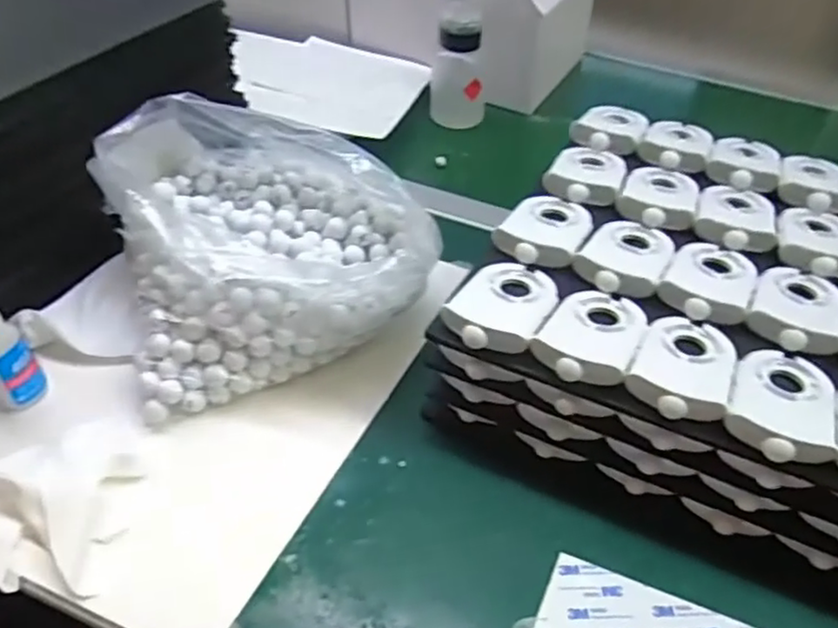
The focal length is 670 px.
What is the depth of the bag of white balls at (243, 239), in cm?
52.2
